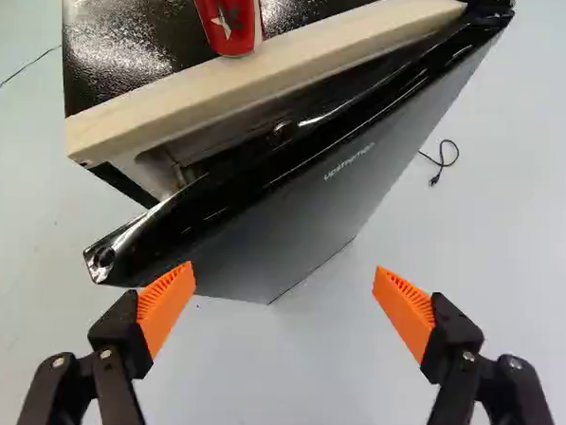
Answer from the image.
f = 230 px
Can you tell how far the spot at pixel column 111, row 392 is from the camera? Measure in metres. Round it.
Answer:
0.09 meters.
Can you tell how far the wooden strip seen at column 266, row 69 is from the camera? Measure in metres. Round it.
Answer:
0.22 meters.
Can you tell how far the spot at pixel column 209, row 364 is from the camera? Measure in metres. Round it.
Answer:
0.77 meters.
